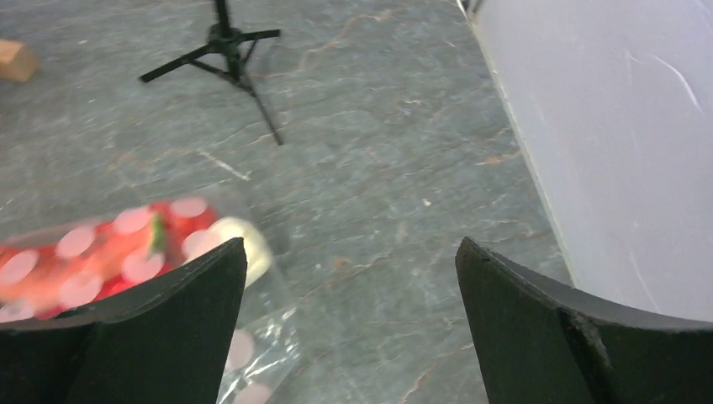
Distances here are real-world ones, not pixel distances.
how far away is the spot at (615,262) from the spot at (21,286)
Answer:
52.8 cm
Range to the spot at (374,114)?
Answer:
46.0 cm
Range to the spot at (205,310)?
Answer:
10.7 cm
How far away does the spot at (21,286) sit from the point where this was shot?
Answer:
24.8 cm
